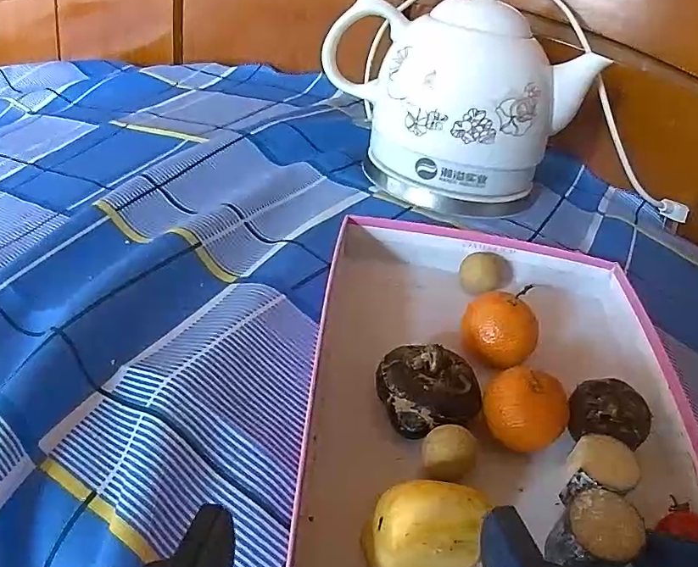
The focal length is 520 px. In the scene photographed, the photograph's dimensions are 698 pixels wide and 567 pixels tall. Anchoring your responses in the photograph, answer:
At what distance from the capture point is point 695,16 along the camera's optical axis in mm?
387

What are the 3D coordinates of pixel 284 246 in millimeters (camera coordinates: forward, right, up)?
(334, -41, 24)

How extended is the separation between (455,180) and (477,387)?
0.710ft

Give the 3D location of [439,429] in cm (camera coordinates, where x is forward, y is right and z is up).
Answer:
(20.7, 3.8, -5.9)

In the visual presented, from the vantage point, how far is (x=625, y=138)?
0.493 metres

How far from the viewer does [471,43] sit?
0.356 metres

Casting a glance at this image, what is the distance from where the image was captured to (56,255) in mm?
303

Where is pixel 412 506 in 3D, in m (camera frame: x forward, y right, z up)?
(0.166, 0.022, -0.076)

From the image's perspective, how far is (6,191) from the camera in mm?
404

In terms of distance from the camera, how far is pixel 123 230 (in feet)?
1.123

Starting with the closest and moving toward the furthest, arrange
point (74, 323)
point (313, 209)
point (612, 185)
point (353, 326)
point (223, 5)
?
1. point (74, 323)
2. point (353, 326)
3. point (313, 209)
4. point (612, 185)
5. point (223, 5)

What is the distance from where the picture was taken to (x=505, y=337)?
253 mm

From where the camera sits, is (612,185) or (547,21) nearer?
(547,21)

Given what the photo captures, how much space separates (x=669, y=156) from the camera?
472mm

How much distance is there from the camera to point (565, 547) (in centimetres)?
16.7

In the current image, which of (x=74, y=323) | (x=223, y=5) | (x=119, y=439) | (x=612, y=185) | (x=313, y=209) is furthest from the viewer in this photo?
(x=223, y=5)

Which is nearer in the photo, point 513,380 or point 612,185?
point 513,380

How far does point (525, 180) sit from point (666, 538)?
1.058 feet

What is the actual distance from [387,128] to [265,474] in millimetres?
301

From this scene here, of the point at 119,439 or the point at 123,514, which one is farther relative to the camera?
the point at 119,439

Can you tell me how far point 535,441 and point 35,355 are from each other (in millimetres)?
236

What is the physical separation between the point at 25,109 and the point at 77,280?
0.461 metres

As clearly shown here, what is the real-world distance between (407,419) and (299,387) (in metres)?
0.056
